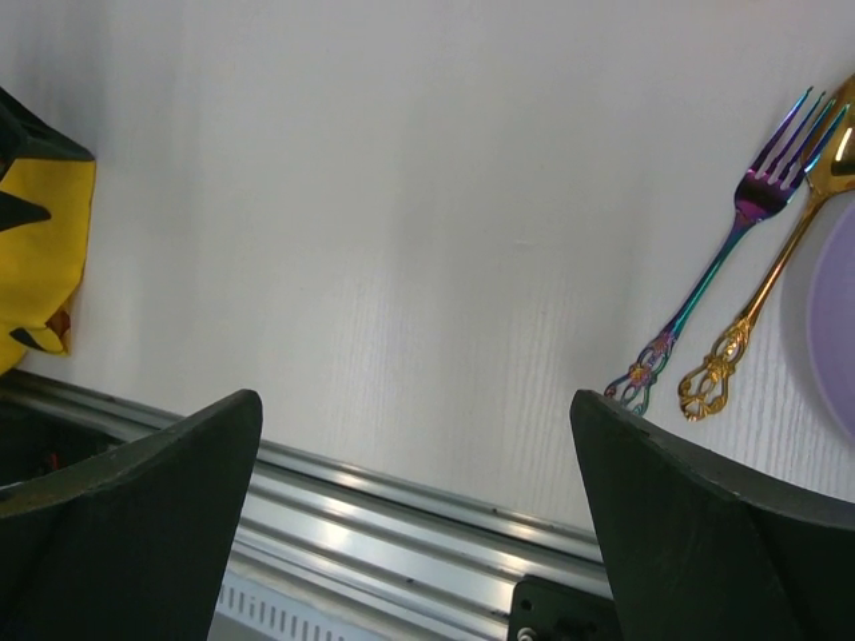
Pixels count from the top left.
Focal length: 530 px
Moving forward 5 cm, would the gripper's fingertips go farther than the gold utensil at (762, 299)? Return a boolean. false
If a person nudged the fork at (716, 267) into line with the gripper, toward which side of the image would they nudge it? left
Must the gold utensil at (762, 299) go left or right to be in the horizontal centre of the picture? left
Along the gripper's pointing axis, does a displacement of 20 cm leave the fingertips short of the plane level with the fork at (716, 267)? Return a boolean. false
